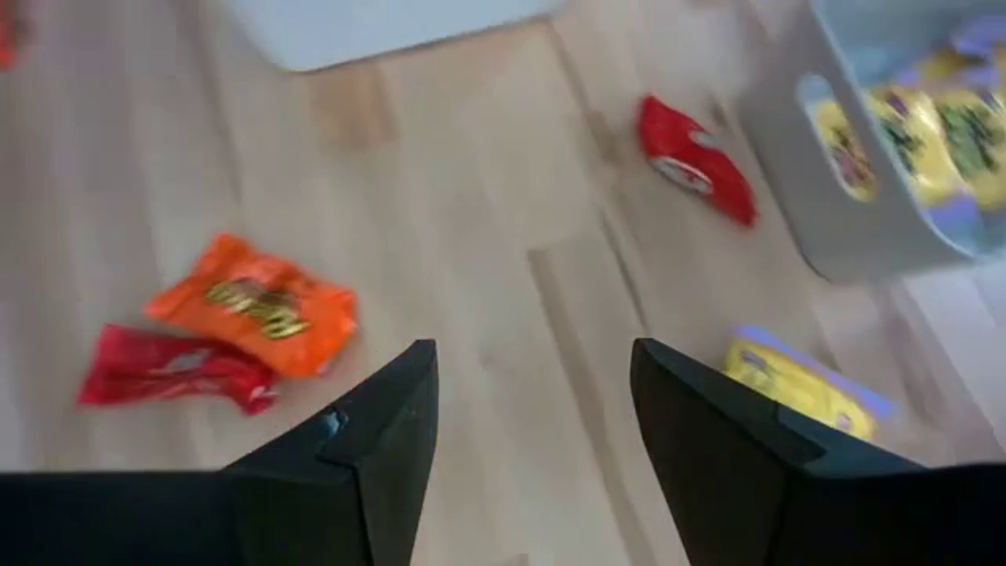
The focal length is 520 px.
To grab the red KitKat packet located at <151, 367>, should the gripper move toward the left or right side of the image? left
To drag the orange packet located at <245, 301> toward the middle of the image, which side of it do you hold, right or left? right
